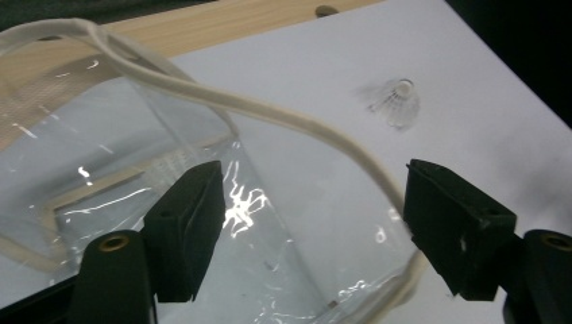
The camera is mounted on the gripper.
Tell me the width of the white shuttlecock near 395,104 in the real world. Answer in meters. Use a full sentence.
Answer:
The breadth of the white shuttlecock near 395,104 is about 0.066 m.
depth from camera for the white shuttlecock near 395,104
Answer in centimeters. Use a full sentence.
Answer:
The depth of the white shuttlecock near 395,104 is 43.6 cm.
